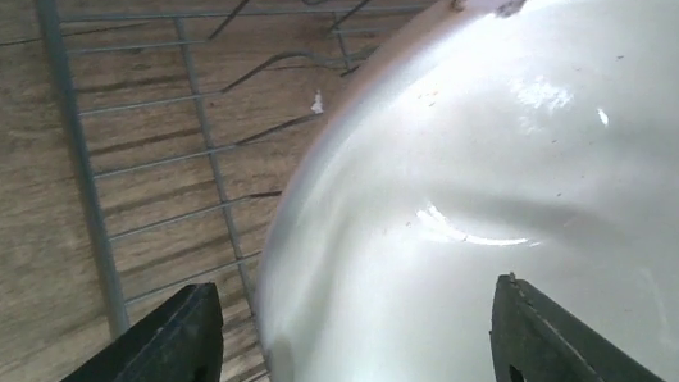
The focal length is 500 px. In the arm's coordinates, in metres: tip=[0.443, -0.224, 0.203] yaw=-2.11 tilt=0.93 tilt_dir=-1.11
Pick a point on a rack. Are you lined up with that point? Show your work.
Rack: pixel (346, 5)
Going straight down, the gripper lands at: (127, 298)
Error right in the picture ≈ 0.127 m
Error up in the picture ≈ 0.203 m
Picture right, in the arm's axes = (cos(yaw), sin(yaw)) = (cos(-2.11), sin(-2.11)) = (-0.513, -0.858)
Picture up, in the arm's axes = (-sin(yaw), cos(yaw)) = (0.858, -0.513)
Move = error right × picture right + error up × picture up = 0.127 × (-0.513, -0.858) + 0.203 × (0.858, -0.513) = (0.109, -0.213) m
Goal = tip + move = (0.443, -0.224) + (0.109, -0.213) = (0.552, -0.437) m
Length of the move = √(0.109² + (-0.213)²) = 0.239 m
Lined up (within 0.02 m)? 0.239 ≥ 0.02, so no
